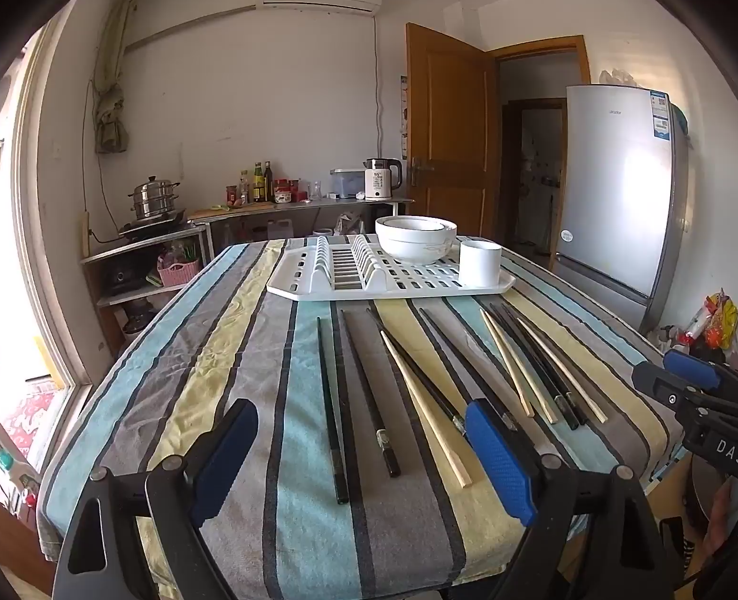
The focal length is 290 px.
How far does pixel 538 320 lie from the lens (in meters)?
0.358

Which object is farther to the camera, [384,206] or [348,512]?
[384,206]

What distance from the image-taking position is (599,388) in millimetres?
225

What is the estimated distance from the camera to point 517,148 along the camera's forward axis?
2.866 metres

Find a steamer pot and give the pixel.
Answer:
(153,198)

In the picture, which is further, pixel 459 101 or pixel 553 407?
pixel 459 101

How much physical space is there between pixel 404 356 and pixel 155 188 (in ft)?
5.083

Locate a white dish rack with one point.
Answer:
(390, 286)

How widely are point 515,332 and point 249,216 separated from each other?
1.623 m

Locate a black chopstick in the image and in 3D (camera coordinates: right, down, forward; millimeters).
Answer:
(329, 408), at (-31, 84, 216)

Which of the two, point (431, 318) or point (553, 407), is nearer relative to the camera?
point (553, 407)

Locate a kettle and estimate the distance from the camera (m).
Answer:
(380, 179), 1.481 m

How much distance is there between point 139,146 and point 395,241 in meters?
1.816

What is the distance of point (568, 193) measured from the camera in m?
0.933

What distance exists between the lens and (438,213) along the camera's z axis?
5.936ft

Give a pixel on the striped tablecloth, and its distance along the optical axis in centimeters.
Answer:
[200,369], 24.9 centimeters

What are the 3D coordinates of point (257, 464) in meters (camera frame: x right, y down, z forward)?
(-0.074, 0.107, 0.161)

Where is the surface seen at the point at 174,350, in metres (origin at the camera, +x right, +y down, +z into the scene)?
(-0.221, 0.054, 0.276)

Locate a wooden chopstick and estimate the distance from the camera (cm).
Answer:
(425,407), 21.3 cm

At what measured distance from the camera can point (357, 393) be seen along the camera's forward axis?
23.2 cm

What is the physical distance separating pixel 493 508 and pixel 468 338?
0.665 ft

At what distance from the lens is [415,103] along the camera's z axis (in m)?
1.446

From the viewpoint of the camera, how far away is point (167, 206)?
1218 mm
